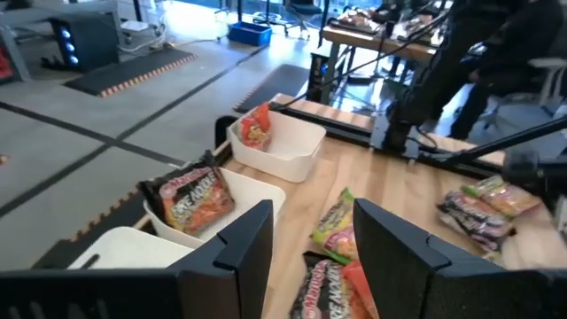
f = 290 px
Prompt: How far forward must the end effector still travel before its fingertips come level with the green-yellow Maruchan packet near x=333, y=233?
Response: It's 32.9 centimeters.

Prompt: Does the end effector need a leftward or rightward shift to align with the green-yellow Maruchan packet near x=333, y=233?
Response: Easy: right.

